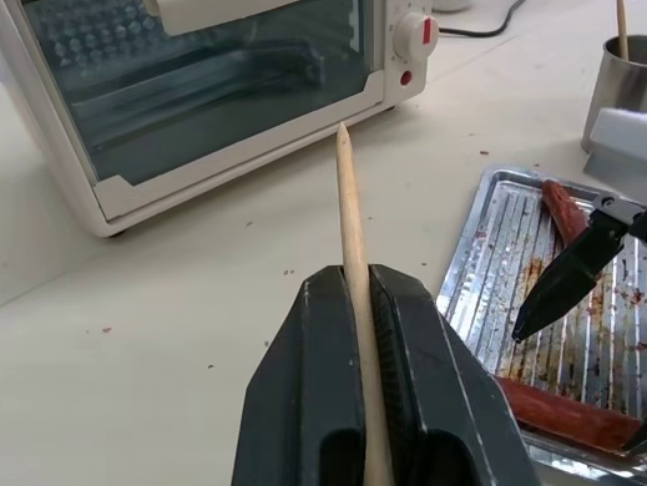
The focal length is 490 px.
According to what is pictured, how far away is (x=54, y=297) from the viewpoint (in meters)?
0.34

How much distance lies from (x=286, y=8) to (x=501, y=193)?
205 mm

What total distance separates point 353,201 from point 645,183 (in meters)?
0.14

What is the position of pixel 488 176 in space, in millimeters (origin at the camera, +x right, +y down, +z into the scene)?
(128, -52, 383)

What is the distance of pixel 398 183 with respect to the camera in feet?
1.30

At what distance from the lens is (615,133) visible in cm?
18.9

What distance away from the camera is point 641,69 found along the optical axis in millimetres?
350

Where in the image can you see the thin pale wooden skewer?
(352, 244)

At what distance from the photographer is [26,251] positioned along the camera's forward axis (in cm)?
37.4

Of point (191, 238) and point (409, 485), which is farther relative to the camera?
point (191, 238)

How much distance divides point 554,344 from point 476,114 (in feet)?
0.89

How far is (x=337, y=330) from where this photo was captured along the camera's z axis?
2.81 inches

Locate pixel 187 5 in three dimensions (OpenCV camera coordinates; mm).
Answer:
(-71, -123, 255)

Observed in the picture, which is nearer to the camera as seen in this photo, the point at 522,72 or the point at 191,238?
the point at 191,238

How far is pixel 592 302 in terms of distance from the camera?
29.1 centimetres

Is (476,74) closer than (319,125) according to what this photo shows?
No

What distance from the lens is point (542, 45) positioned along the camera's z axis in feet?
1.92

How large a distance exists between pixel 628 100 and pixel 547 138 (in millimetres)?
75
